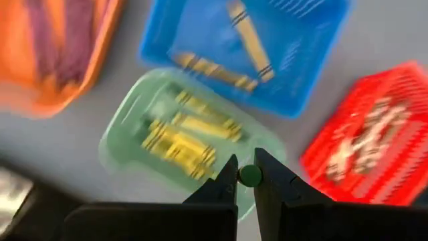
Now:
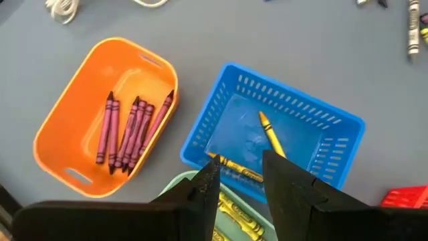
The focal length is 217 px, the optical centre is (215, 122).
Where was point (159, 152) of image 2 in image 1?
[114, 57]
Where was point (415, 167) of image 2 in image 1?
[384, 54]
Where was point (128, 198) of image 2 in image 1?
[89, 113]
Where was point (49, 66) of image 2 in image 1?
out of view
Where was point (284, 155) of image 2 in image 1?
[258, 50]
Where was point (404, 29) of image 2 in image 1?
out of view
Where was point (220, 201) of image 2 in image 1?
[192, 105]
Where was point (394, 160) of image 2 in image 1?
[367, 48]
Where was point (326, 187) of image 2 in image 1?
on the gripper
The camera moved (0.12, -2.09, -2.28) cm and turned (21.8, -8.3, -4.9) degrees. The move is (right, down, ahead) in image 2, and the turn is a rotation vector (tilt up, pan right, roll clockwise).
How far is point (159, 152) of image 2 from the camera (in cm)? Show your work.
Same point in image 1: (114, 57)
Lens distortion: small
Corrected for the turn = (114, 57) rotated by (-21.8, 8.3, 4.9) degrees = (156, 136)
Shift in y = 136 − 152 = -16 px
Pixels from centre = 136 − 122 = 14 px
Depth = (focal length × move down − pixels from centre × move ahead) ÷ shift = (217 × (-2.09) − 14 × (-2.28)) ÷ (-16) = (-453.53 − (-31.92)) ÷ (-16) = -421.61 ÷ (-16) = 26.4 cm
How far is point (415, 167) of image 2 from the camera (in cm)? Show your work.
Same point in image 1: (384, 54)
Lens distortion: small
Corrected for the turn = (384, 54) rotated by (-21.8, 8.3, 4.9) degrees = (436, 153)
Shift in x = 436 − 415 = 21 px
Pixels from centre = 436 − 215 = 221 px
Depth = (focal length × move right − pixels from centre × move ahead) ÷ shift = (217 × 0.12 − 221 × (-2.28)) ÷ 21 = (26.04 − (-503.88)) ÷ 21 = 529.92 ÷ 21 = 25.2 cm
